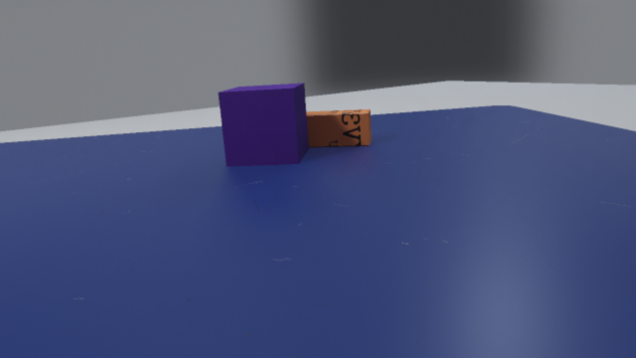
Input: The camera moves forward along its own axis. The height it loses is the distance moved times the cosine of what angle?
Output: 76°
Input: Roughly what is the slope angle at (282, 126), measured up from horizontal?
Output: 90°
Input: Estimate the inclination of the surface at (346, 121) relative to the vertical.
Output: 0°
